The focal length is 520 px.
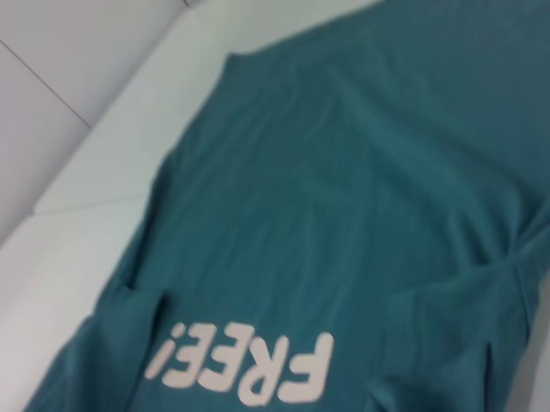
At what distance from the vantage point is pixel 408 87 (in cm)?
48.8

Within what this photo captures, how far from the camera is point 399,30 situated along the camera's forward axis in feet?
1.863

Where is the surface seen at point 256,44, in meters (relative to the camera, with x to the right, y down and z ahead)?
(-0.036, -0.252, 0.799)

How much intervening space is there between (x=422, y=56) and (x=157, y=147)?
407 millimetres

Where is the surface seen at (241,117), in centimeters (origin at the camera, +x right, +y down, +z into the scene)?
(-4.9, -11.5, 65.1)

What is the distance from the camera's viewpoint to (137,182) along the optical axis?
0.714 meters

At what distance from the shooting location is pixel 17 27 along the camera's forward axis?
91.6 cm

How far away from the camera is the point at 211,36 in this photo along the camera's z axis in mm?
951

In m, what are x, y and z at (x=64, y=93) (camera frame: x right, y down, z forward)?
(-0.403, -0.217, 0.985)

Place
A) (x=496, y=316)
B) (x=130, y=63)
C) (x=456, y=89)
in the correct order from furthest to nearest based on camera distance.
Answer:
(x=130, y=63) → (x=456, y=89) → (x=496, y=316)

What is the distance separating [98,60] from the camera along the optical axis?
103.6cm

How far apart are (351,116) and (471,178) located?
0.563 ft

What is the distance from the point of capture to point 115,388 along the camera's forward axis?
0.437 meters

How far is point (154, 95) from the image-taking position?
921 mm

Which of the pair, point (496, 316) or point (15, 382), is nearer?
point (496, 316)

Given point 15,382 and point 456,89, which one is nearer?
point 456,89

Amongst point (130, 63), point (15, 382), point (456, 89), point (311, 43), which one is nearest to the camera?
point (456, 89)

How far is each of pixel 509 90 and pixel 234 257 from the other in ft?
0.869

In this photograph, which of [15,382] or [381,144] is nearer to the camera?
[381,144]

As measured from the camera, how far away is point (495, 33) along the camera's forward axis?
1.535 ft

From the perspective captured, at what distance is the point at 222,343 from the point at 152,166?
0.383 meters

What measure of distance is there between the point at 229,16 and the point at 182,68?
0.138 m

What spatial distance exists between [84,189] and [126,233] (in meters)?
0.222
